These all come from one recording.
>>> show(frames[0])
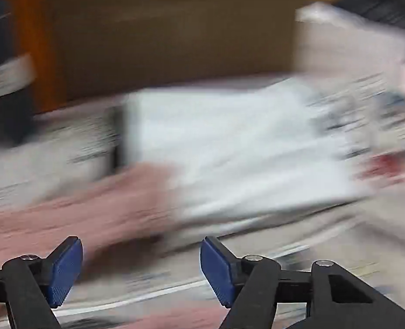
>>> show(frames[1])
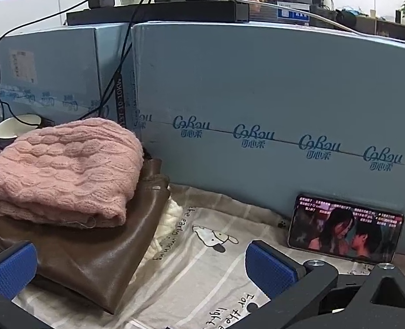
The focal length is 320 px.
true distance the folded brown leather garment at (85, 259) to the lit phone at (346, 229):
33 centimetres
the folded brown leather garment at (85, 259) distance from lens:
31 centimetres
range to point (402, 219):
38 centimetres
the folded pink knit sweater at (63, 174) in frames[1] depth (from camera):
36 centimetres
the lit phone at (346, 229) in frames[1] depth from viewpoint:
40 centimetres
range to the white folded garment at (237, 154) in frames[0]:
32 centimetres
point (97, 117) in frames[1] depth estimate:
51 centimetres
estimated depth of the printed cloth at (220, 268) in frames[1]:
38 centimetres
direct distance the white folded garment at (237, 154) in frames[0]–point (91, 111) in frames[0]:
25 centimetres
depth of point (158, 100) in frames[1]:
44 centimetres
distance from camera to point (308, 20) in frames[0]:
54 centimetres
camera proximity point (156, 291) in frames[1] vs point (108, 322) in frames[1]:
point (108, 322) in frames[1]
